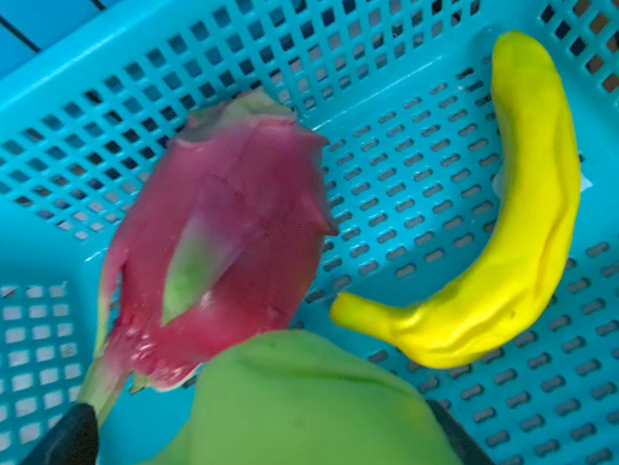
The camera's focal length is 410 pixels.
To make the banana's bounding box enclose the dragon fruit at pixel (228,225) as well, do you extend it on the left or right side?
left
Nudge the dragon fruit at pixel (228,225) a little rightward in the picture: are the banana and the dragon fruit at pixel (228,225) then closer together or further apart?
closer together
